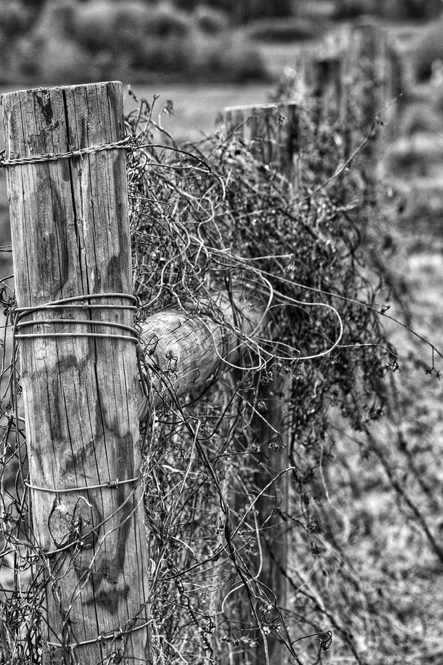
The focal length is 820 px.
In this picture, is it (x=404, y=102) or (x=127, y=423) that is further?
(x=404, y=102)

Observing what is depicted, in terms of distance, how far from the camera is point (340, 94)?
15.2ft

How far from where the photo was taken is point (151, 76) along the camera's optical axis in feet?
98.3

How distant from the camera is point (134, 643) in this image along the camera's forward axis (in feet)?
5.33

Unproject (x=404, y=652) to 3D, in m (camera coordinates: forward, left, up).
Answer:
(3.63, -0.81, -1.42)

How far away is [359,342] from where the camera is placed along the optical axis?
9.02 ft

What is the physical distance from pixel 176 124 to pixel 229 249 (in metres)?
16.9

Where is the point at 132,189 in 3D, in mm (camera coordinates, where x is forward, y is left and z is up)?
(2048, 222, 357)

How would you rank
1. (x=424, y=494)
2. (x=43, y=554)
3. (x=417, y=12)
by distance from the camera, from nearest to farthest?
(x=43, y=554), (x=424, y=494), (x=417, y=12)

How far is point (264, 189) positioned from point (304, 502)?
970mm

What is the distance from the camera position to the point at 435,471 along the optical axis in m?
5.09

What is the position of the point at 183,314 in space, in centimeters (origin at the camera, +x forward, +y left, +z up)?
(202, 9, 4)

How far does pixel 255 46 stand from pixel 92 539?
35.3m

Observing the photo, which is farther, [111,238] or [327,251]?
[327,251]

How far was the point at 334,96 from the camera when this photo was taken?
459cm

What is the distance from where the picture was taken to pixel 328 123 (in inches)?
142

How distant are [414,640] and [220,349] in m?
2.25

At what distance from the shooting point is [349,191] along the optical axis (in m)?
3.68

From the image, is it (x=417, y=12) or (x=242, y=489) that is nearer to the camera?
(x=242, y=489)

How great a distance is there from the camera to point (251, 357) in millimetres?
2193

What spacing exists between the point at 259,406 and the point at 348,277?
2.49 ft

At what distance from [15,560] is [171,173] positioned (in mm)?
1125

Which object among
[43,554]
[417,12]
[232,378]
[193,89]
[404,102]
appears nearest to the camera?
[43,554]
